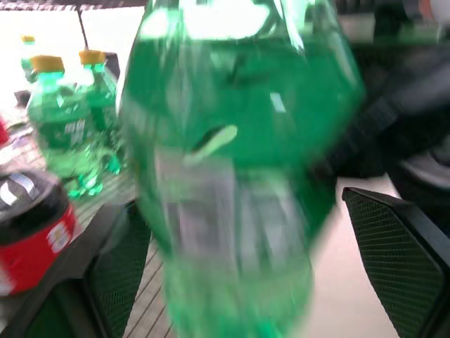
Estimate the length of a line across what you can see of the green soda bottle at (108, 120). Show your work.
Real size ≈ 14.2 cm
Edge pixels: (84, 50), (122, 159)
Apparent size = √((122 - 84)² + (159 - 50)²) = 115 px
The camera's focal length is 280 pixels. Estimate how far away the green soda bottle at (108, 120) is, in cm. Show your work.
Depth = focal length × real size / apparent size = 280 × 14.2 / 115 = 34.6 cm
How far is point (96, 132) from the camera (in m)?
0.351
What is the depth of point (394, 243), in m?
0.072
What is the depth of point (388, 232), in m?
0.074
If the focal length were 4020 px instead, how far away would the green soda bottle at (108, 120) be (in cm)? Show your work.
Depth = focal length × real size / apparent size = 4020 × 14.2 / 115 = 496.4 cm
